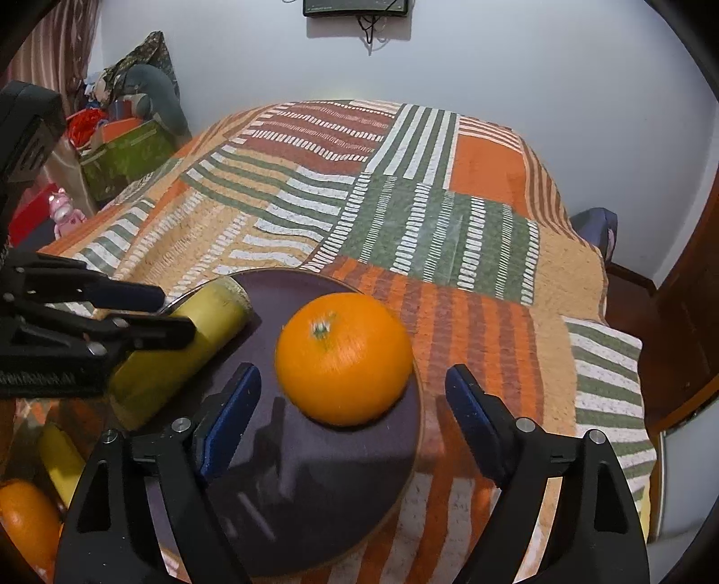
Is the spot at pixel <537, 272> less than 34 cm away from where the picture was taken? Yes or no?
yes
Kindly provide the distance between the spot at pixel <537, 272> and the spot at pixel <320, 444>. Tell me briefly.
Best guess: 26 cm.
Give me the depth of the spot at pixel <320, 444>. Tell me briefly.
Close to 12 cm.
